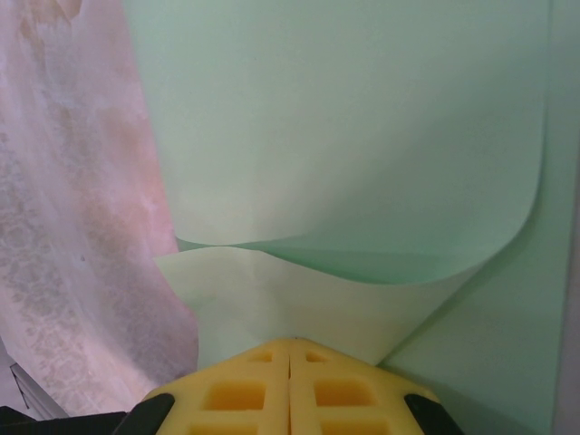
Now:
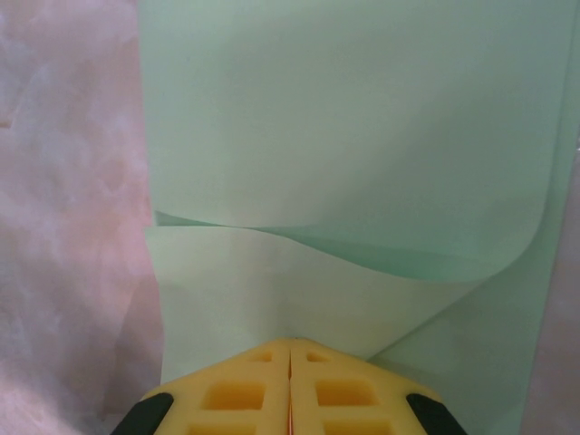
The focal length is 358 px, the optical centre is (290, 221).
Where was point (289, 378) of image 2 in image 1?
on the gripper
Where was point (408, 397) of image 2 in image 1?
on the gripper
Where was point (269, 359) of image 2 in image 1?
on the gripper
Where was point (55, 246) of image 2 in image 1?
[183, 134]
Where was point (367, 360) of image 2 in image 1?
moved
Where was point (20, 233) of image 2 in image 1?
[140, 128]
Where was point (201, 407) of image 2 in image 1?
on the gripper
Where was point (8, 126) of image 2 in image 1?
out of view
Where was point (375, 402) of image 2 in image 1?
on the gripper
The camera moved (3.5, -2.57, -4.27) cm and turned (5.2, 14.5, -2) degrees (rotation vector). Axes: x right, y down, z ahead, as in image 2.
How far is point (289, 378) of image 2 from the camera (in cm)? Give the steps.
Same point in image 1: it moves with the camera, so can't triangulate
Depth ~ 7.0 cm
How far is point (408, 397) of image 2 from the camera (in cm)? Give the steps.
Same point in image 1: it moves with the camera, so can't triangulate
Depth ~ 6.2 cm
